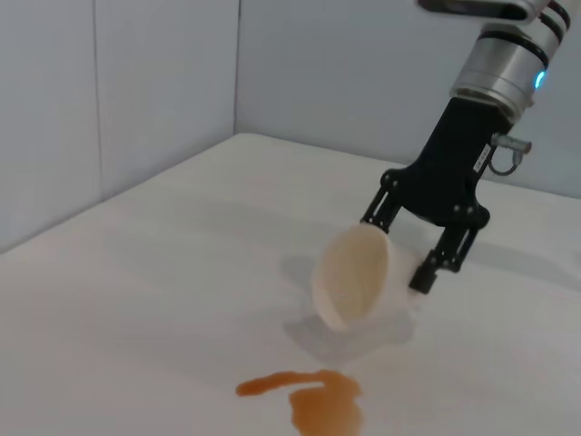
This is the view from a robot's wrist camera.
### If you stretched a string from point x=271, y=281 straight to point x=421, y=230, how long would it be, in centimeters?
around 24 cm

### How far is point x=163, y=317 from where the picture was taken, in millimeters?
around 446 mm

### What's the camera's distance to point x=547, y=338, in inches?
around 19 in

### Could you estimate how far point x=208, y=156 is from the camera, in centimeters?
around 82 cm

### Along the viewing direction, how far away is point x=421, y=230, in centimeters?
around 67 cm

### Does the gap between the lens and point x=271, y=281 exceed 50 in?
no

